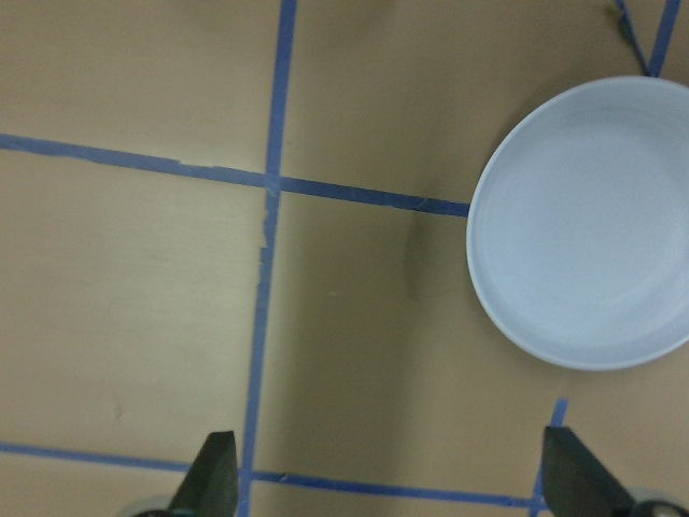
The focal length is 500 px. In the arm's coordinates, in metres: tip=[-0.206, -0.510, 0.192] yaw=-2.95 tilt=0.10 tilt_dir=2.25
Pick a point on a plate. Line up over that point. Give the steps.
Plate: pixel (577, 231)
Going straight down, the gripper lands at: (352, 281)
Offset right in the image ≈ 0.163 m
Offset up in the image ≈ 0.034 m
Image right, in the arm's axes = (cos(yaw), sin(yaw)) = (cos(-2.95), sin(-2.95)) = (-0.982, -0.190)
Image up, in the arm's axes = (-sin(yaw), cos(yaw)) = (0.190, -0.982)
Move = offset right × image right + offset up × image up = 0.163 × (-0.982, -0.190) + 0.034 × (0.190, -0.982) = (-0.154, -0.064) m
New position = tip + move = (-0.206, -0.510) + (-0.154, -0.064) = (-0.360, -0.574) m
Distance to move = √((-0.154)² + (-0.064)²) = 0.167 m
Lined up to begin with (within 0.02 m)? 0.167 ≥ 0.02, so no
